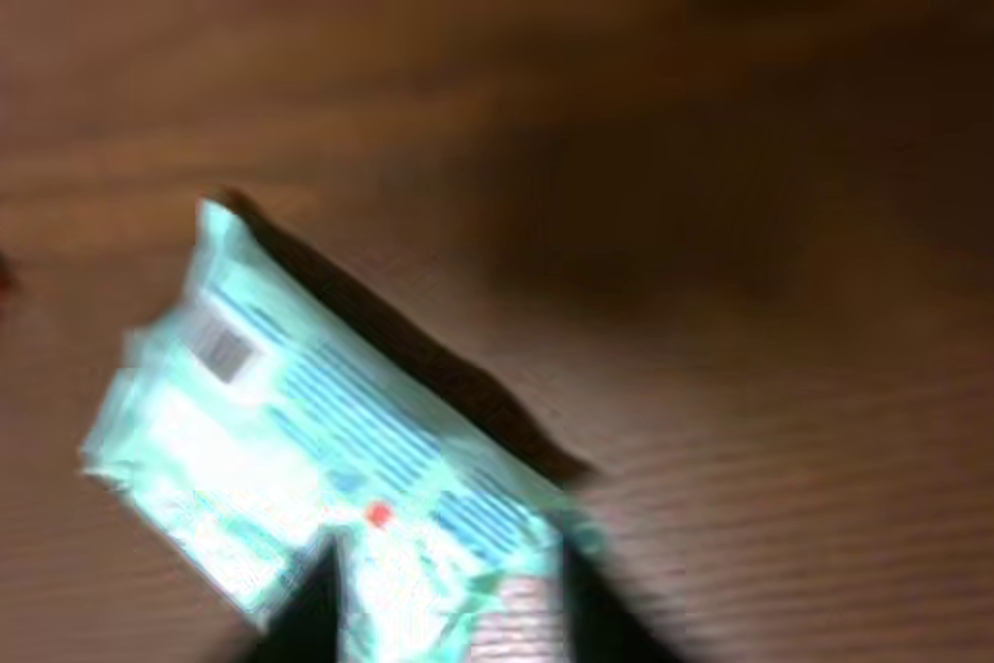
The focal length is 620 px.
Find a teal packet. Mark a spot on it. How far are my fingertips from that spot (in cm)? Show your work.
Where the fingertips would meet: at (433, 570), depth ≈ 9.5 cm
Teal packet: at (272, 441), depth ≈ 15.7 cm
Forward = object depth - fingertip depth = 15.7 - 9.5 = 6.2 cm
Right of the fingertips ≈ -4.1 cm
Down from the fingertips ≈ -1.0 cm
Total distance = √(forward² + right² + down²) = √(6.2² + (-4.1)² + (-1.0)²) = 7.5 cm
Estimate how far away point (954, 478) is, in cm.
14.5
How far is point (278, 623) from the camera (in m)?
0.064
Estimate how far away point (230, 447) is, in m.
0.161
